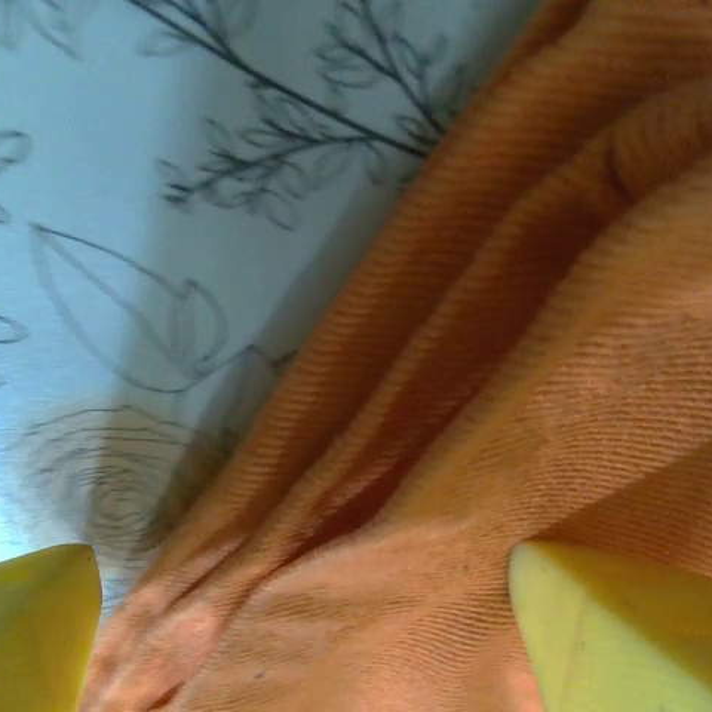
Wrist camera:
Which ways, and how much each, should the gripper shift so its fingertips land on the orange cloth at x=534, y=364? Give it in inches.
Answer:
right: 1.1 inches / up: 1.6 inches / back: 0.3 inches
